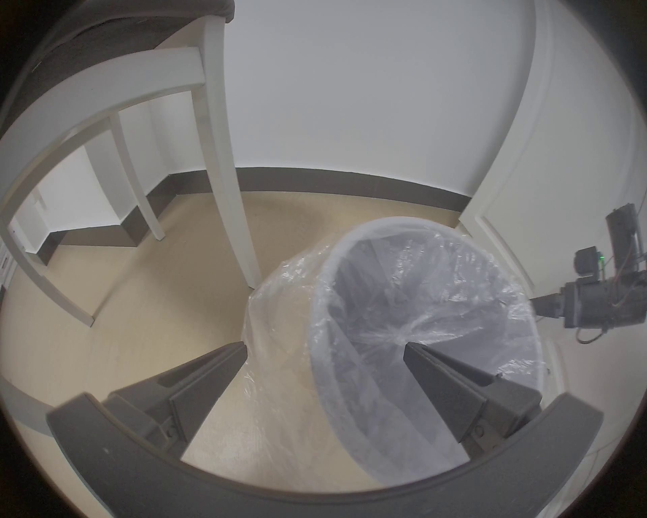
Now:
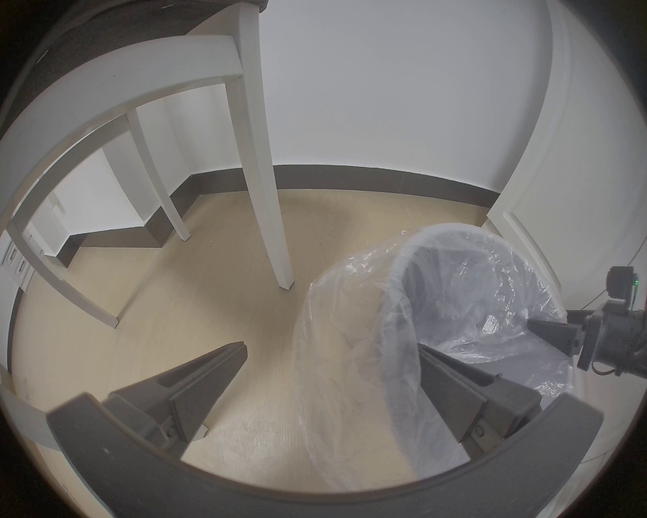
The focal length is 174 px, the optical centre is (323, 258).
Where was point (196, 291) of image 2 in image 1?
[168, 290]
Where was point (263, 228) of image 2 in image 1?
[228, 228]
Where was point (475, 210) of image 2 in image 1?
[449, 215]
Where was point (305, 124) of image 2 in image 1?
[281, 127]
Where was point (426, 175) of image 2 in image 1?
[399, 180]
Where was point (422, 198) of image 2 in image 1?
[395, 202]
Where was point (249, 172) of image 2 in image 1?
[212, 175]
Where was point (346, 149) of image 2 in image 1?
[321, 153]
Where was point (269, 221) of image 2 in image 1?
[233, 221]
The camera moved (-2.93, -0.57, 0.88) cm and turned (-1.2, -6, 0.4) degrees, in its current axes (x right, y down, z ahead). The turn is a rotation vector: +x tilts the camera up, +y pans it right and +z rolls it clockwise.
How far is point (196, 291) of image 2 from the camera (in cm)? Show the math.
Match in image 1: (168, 290)
Lens distortion: too large to triangulate
Depth by eye ≈ 34.9 cm
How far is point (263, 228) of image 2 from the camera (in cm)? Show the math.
Match in image 1: (228, 228)
Lens distortion: too large to triangulate
Depth by eye ≈ 23.6 cm
